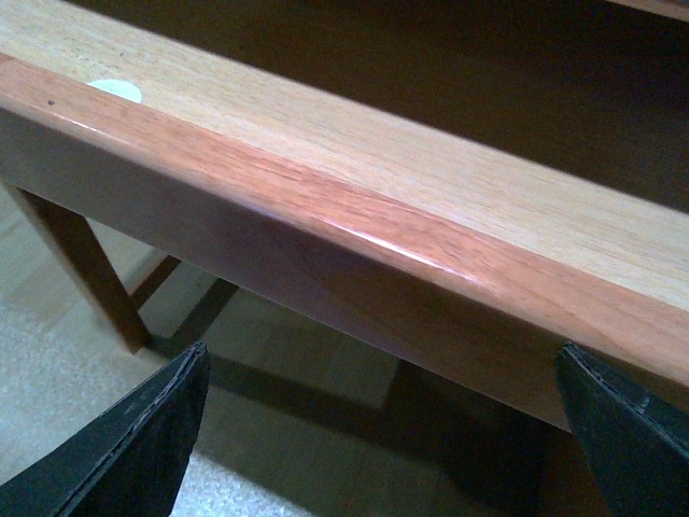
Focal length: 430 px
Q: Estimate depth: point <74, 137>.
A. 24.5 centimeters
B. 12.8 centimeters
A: B
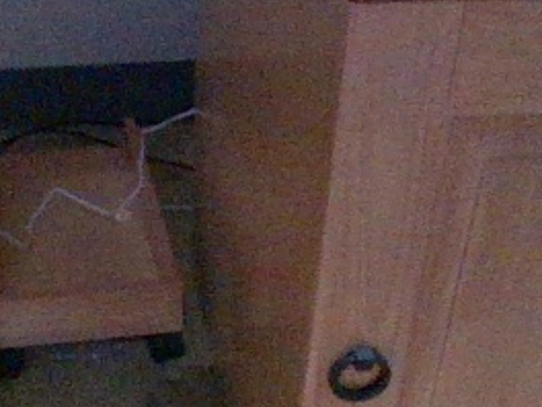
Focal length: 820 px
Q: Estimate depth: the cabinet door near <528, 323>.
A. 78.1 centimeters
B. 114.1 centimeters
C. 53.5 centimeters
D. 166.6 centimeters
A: C
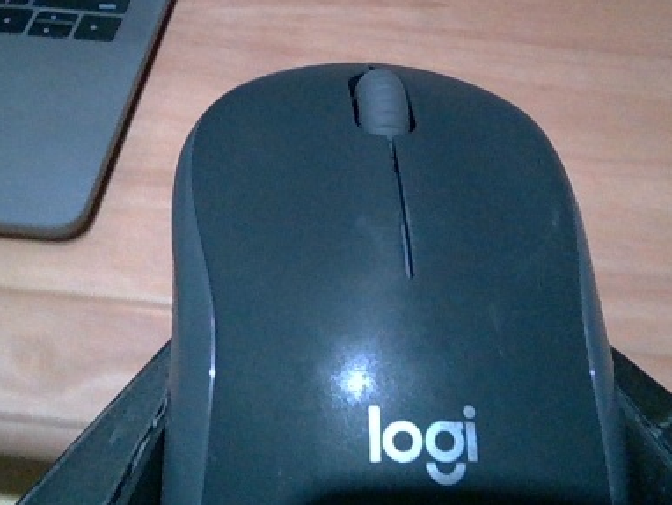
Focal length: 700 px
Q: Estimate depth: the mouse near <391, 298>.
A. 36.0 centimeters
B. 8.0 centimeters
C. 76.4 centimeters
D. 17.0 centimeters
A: B
